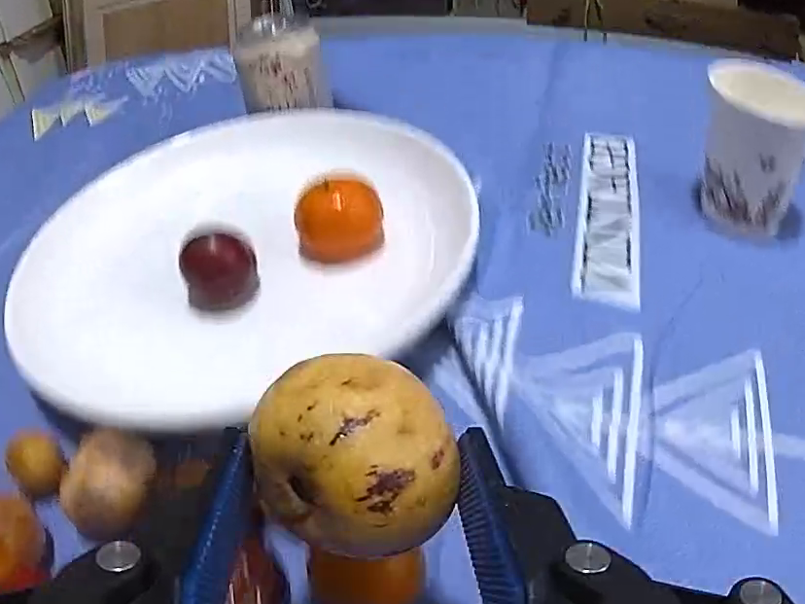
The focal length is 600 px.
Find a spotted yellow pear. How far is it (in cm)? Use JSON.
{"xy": [353, 456], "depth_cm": 9.6}
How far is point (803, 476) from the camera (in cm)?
17.9
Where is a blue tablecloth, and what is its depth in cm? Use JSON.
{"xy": [790, 553], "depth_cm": 15.8}
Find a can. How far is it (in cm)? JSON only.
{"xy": [280, 67], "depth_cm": 38.2}
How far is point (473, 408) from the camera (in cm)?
23.8
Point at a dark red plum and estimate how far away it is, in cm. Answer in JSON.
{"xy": [219, 266], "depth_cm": 27.6}
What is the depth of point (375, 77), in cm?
48.4
